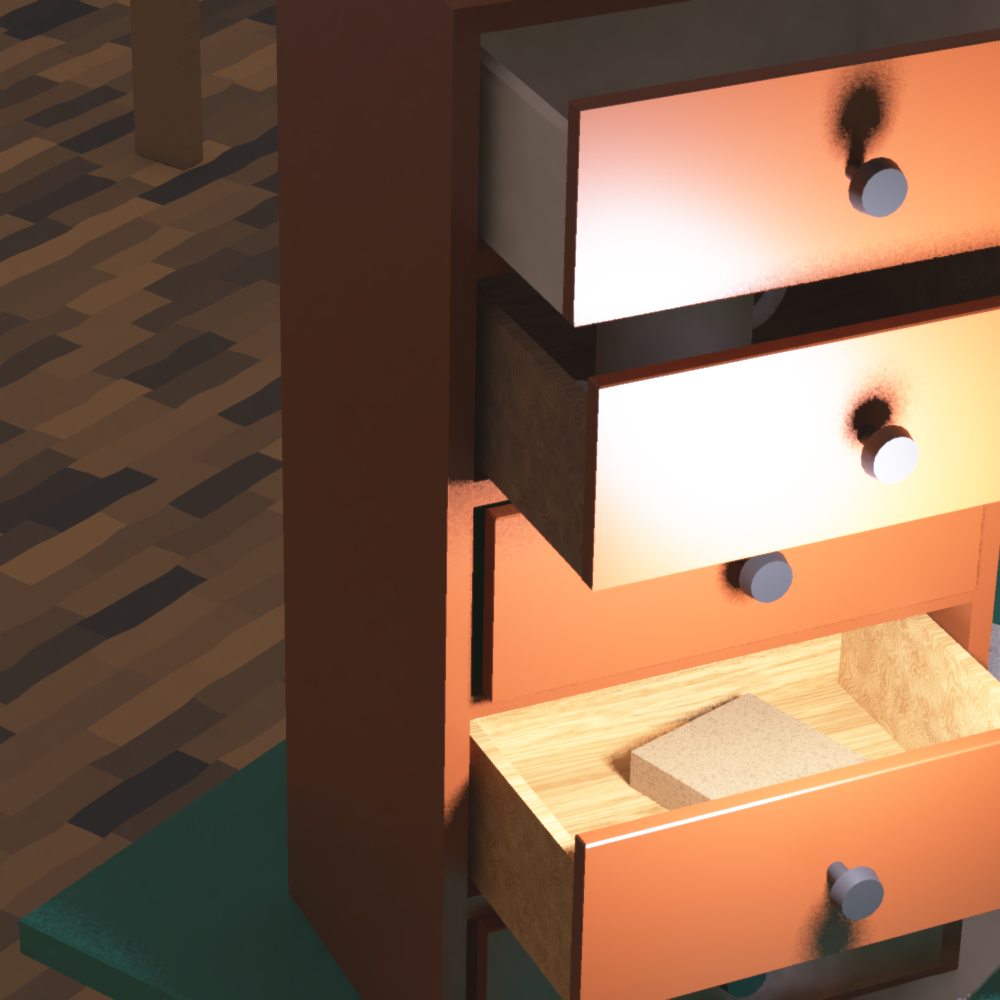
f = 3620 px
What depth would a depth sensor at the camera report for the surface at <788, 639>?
1.89 metres
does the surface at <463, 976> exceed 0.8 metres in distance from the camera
yes
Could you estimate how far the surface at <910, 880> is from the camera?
1.84 metres
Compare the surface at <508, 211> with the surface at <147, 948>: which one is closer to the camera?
the surface at <508, 211>
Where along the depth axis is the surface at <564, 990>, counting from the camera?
1.80 metres
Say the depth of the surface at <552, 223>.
1.63 metres
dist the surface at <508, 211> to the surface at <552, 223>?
0.05 metres
